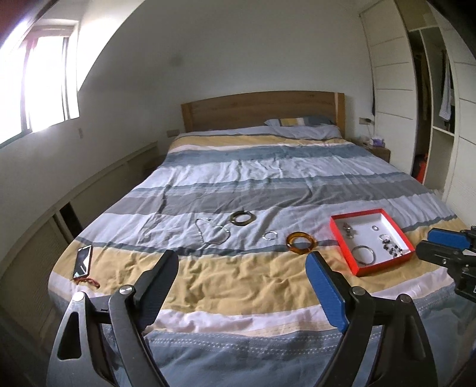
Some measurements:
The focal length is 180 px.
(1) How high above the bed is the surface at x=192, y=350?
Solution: 20 mm
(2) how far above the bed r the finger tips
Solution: 245 mm
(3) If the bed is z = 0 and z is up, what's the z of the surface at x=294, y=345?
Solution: 18 mm
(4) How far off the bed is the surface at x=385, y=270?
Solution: 0 mm
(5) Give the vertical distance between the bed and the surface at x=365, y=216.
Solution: 17 mm
